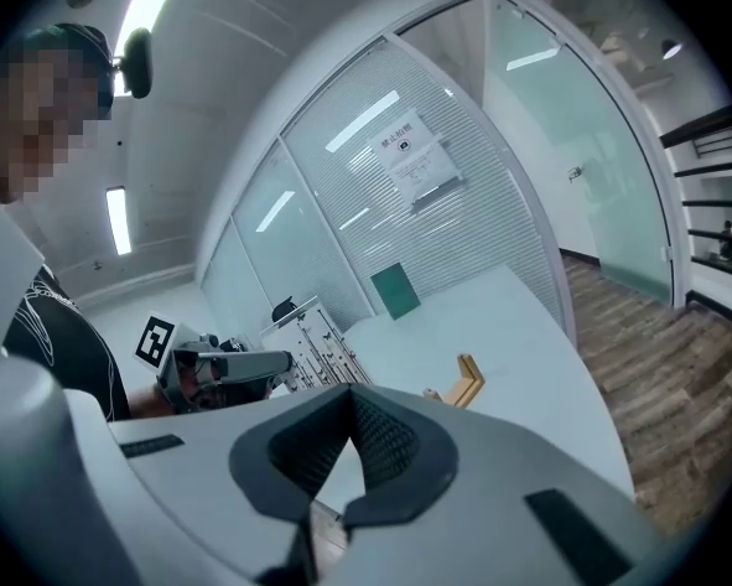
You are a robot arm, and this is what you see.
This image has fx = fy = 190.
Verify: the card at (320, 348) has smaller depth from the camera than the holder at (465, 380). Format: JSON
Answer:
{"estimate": true}
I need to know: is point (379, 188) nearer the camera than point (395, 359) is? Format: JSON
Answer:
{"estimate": false}
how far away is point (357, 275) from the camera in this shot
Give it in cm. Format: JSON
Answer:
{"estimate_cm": 128.0}
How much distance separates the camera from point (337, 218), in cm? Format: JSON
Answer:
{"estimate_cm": 121.5}
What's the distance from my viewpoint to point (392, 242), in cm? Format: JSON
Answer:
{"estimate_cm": 109.9}
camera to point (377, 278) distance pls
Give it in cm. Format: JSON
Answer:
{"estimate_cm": 94.3}
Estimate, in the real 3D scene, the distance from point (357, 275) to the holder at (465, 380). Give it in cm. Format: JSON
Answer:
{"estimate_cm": 104.8}
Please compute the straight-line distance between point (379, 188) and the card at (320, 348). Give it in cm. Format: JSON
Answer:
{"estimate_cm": 107.3}
